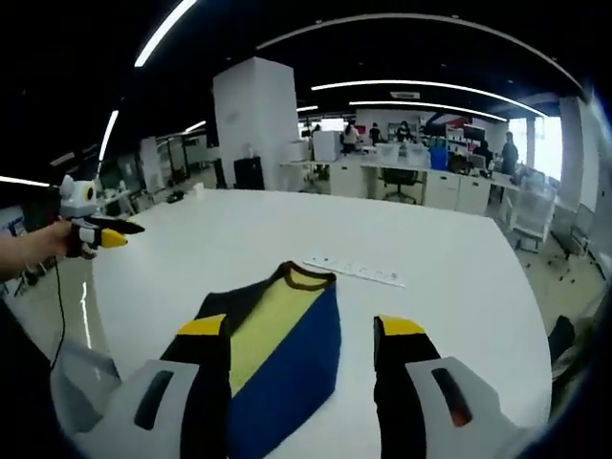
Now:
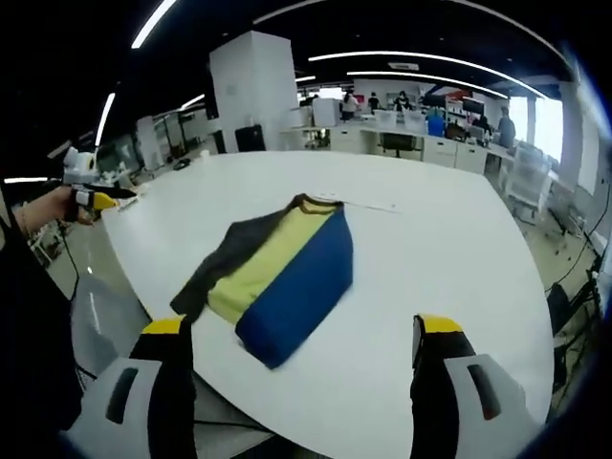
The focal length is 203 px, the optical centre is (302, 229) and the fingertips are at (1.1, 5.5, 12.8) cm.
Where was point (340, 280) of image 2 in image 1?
[323, 386]
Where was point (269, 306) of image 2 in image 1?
[244, 407]
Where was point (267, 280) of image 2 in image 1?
[244, 375]
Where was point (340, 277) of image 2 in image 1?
[323, 383]
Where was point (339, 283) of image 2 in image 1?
[321, 390]
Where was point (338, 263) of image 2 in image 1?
[321, 363]
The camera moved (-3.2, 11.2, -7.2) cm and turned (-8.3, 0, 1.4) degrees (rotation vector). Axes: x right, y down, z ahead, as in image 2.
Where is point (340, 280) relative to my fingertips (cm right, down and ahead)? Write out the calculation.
In image 1: (323, 386)
Lens distortion: too large to triangulate
Estimated depth ≈ 34.3 cm
Right of the camera ≈ 6.8 cm
Down from the camera ≈ 8.9 cm
Offset = (right, down, depth) - fingertips = (6.8, 8.9, 34.3) - (1.1, 5.5, 12.8) = (5.7, 3.4, 21.5) cm
If I closed now, would that point be between the fingertips? no
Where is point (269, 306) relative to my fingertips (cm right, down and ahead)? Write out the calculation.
In image 1: (244, 407)
Lens distortion: too large to triangulate
Estimated depth ≈ 28.3 cm
Right of the camera ≈ -4.9 cm
Down from the camera ≈ 11.4 cm
Offset = (right, down, depth) - fingertips = (-4.9, 11.4, 28.3) - (1.1, 5.5, 12.8) = (-6.0, 5.9, 15.5) cm
If I closed now, would that point be between the fingertips? no
